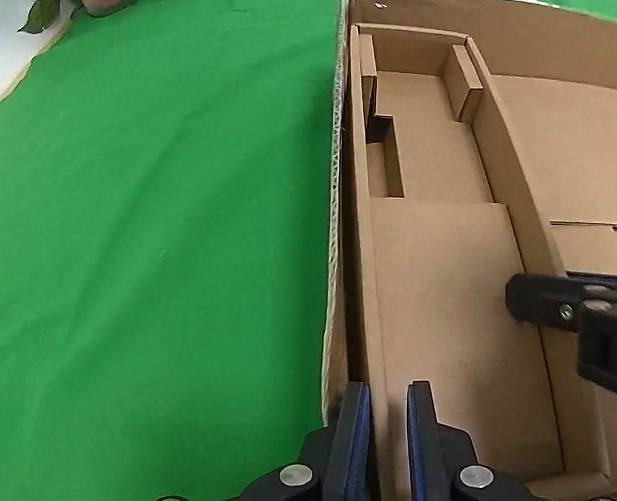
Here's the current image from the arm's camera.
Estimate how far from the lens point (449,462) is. It's 7.8 cm away.
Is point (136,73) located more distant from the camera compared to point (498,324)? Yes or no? Yes
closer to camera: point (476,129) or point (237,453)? Looks like point (237,453).
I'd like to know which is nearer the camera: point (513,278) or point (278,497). point (278,497)
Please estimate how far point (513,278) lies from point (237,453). Close to 15.6 cm.
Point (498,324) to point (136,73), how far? Roughly 44.8 cm.
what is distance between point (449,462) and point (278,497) That's roughly 3.8 cm.
